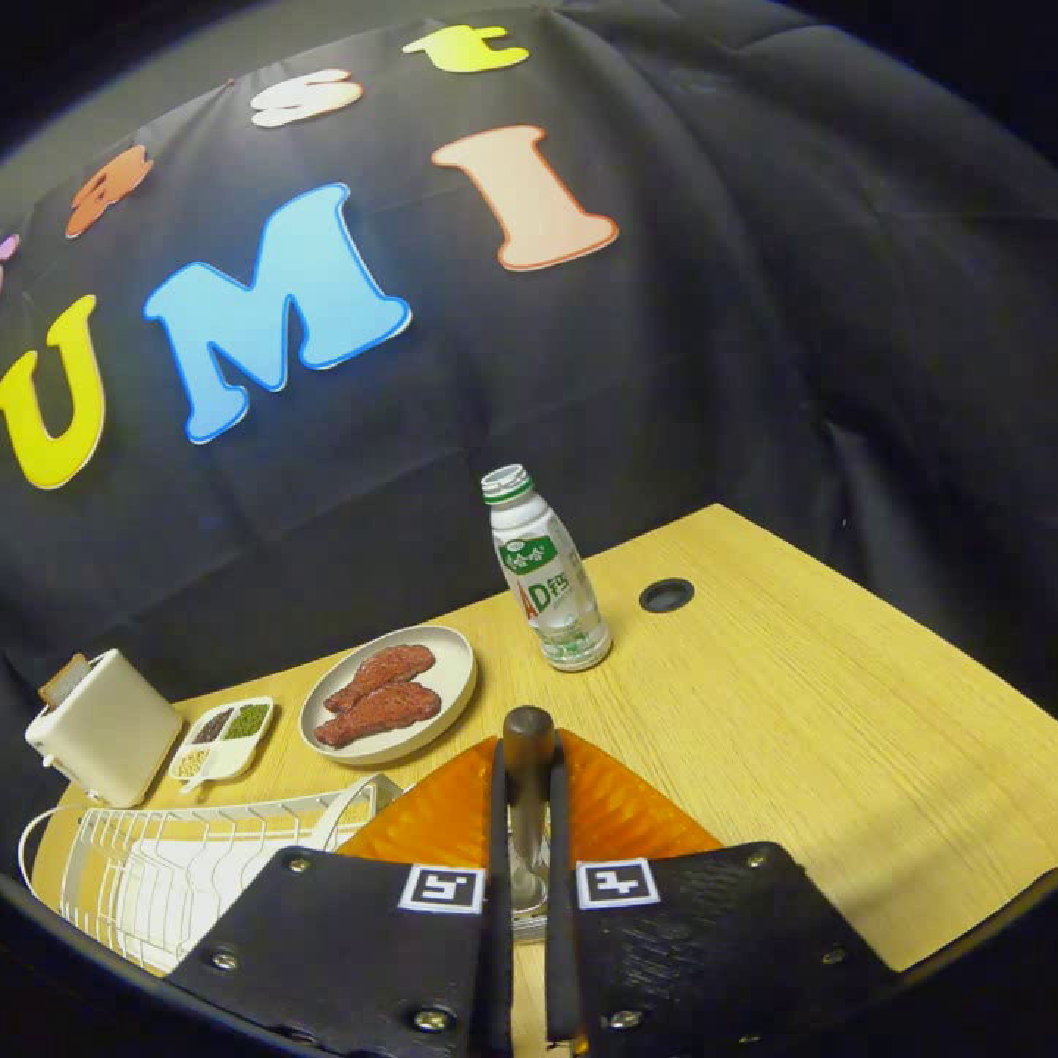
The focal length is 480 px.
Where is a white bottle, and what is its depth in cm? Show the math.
Position in the image: (538, 556)
Edges: (510, 584), (576, 552)
Size in pixels = √((576 - 510)² + (584 - 552)²) = 73 px
Real size ≈ 5.5 cm
Depth = focal length · real size / size in pixels = 480 · 5.5 / 73 = 36.2 cm
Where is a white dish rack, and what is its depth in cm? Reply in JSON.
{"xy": [218, 850], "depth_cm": 27.0}
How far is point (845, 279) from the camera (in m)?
0.437
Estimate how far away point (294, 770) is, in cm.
37.6
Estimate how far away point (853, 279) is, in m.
0.427
